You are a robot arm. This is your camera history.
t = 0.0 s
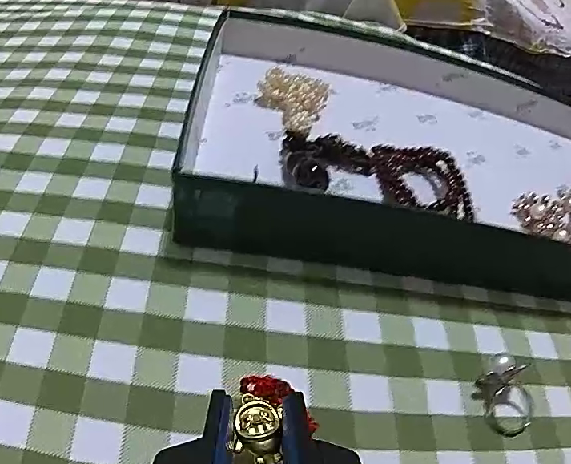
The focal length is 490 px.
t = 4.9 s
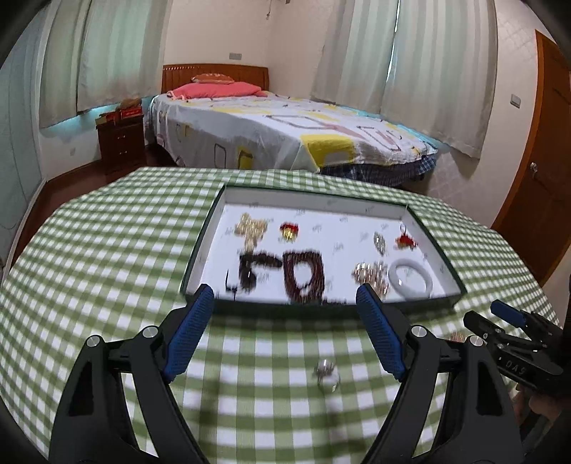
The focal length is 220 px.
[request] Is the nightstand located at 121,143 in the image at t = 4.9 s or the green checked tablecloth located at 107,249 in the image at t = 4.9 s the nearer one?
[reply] the green checked tablecloth
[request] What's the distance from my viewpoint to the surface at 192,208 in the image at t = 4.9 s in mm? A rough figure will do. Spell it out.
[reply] three hundred thirty-one millimetres
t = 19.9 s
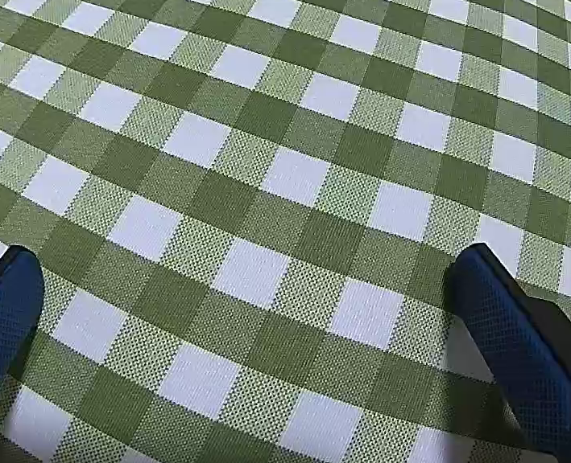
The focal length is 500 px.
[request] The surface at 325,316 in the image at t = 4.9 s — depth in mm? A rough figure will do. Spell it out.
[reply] one hundred ninety-seven millimetres
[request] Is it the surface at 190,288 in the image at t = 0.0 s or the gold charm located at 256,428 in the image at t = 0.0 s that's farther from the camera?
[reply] the surface at 190,288 in the image at t = 0.0 s
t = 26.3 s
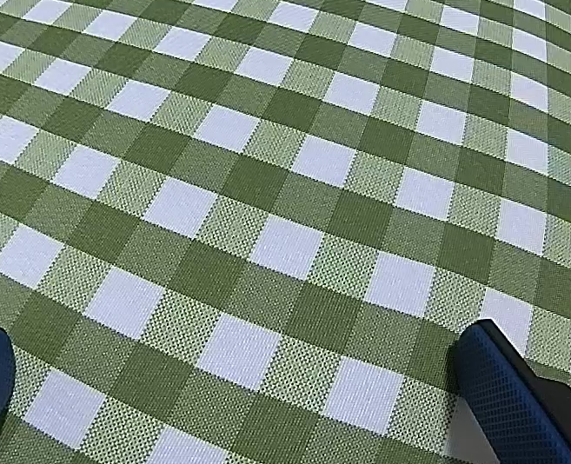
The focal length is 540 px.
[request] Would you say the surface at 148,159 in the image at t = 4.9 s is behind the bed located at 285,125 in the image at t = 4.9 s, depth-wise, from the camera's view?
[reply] yes
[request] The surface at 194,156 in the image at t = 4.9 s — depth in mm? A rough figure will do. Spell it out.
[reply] one thousand four millimetres
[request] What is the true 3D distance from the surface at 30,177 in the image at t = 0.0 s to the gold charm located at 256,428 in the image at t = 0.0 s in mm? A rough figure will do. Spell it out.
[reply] one hundred sixty millimetres
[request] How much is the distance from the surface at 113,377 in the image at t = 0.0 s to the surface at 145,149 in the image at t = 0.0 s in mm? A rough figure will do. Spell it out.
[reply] one hundred twenty-eight millimetres
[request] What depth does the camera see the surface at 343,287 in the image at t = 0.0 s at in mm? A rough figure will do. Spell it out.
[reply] one hundred ninety-two millimetres
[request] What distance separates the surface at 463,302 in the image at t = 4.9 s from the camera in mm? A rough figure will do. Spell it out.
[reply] two hundred thirty millimetres
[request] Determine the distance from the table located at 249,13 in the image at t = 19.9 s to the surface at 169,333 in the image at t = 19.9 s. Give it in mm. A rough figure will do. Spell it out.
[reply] one hundred four millimetres
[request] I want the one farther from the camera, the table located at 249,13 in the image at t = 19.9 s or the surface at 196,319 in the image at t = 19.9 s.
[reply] the table located at 249,13 in the image at t = 19.9 s
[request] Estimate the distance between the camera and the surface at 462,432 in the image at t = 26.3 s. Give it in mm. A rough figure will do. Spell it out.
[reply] one hundred nine millimetres
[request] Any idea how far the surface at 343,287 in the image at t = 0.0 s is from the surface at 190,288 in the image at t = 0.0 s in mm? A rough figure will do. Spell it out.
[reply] fifty-nine millimetres
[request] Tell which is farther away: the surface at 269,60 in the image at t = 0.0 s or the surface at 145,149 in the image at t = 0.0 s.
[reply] the surface at 269,60 in the image at t = 0.0 s
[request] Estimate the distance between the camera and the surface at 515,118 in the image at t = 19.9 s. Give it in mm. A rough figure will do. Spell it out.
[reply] one hundred forty-one millimetres
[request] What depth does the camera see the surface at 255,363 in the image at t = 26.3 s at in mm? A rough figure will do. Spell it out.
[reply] one hundred fourteen millimetres
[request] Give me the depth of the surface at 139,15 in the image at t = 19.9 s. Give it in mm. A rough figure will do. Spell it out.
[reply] one hundred forty-seven millimetres
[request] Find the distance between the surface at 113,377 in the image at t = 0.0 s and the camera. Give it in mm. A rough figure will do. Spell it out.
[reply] one hundred forty-three millimetres
